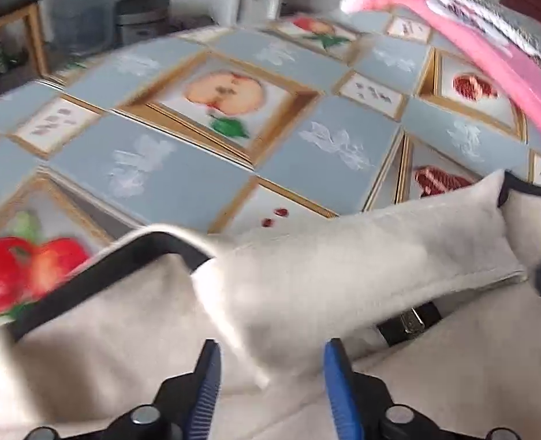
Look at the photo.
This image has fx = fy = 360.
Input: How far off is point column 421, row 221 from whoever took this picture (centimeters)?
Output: 17.1 centimeters
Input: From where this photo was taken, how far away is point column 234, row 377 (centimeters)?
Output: 13.8 centimeters
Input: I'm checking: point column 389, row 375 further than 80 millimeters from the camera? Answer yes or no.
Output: Yes
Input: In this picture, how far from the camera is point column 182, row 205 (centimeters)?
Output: 20.7 centimeters
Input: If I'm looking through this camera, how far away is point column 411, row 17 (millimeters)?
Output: 456 millimeters
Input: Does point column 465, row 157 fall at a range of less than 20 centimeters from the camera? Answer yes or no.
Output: No
